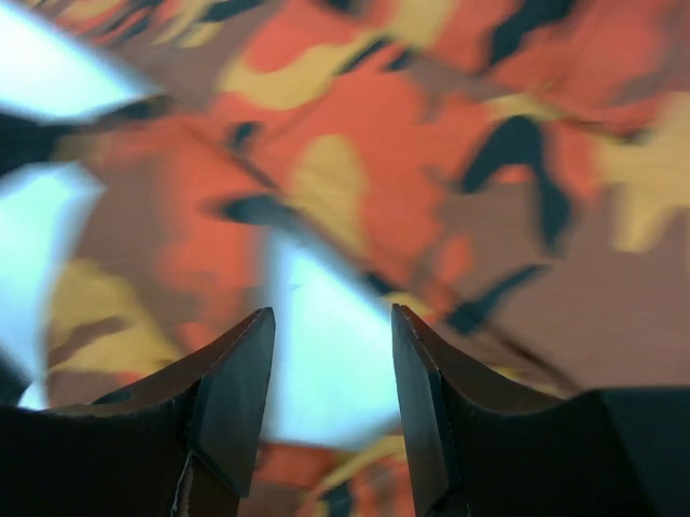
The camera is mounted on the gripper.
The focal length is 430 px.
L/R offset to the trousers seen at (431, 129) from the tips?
5.6 centimeters right

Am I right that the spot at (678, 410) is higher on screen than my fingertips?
no

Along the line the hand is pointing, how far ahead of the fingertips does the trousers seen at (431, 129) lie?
roughly 14.0 centimeters

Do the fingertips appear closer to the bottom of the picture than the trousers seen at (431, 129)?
yes

